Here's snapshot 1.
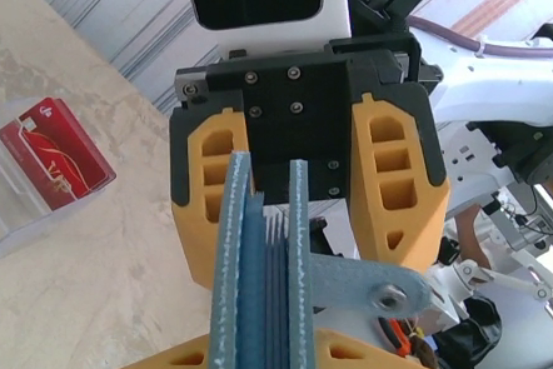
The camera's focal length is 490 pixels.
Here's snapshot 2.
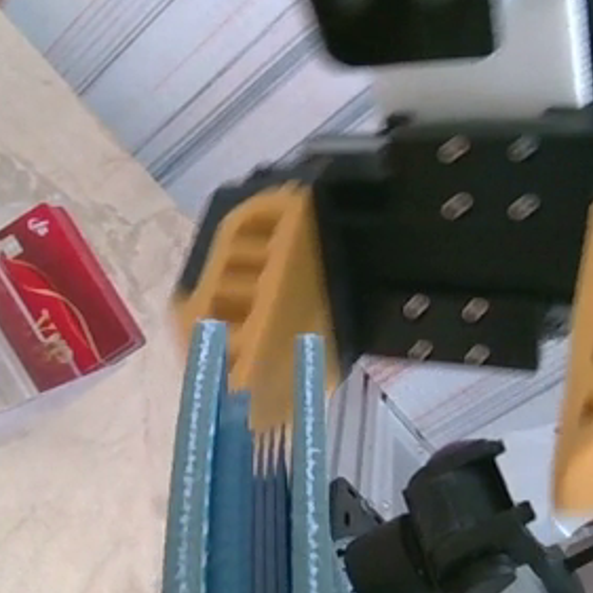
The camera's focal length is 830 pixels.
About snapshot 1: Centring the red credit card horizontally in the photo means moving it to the right.
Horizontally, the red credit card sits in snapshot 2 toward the left.
